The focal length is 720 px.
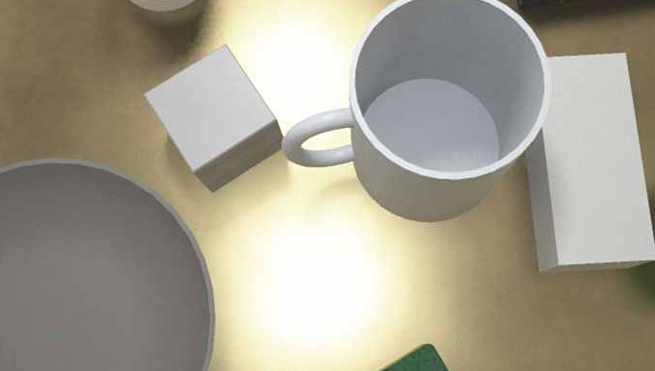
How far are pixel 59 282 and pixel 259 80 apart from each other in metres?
0.17

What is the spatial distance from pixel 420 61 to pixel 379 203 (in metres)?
0.09

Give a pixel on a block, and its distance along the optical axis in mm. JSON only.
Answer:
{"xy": [216, 118], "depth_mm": 387}

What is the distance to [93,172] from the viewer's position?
406 millimetres

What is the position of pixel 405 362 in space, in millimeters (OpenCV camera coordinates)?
(41, 92, 376)

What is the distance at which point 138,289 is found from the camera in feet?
1.37

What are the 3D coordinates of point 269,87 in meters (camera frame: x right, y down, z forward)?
(-0.036, -0.060, 0.445)

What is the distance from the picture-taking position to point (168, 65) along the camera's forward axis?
0.45m

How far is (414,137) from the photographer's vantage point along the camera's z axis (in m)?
0.43

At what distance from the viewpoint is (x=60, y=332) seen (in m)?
0.41

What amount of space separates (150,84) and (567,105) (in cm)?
24.8

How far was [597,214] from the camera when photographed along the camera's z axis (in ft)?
1.24

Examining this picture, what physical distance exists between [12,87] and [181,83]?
0.431 ft

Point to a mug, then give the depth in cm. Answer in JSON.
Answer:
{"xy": [435, 104], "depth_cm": 43.4}

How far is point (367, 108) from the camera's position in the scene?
0.43 meters

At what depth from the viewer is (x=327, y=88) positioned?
0.44 metres
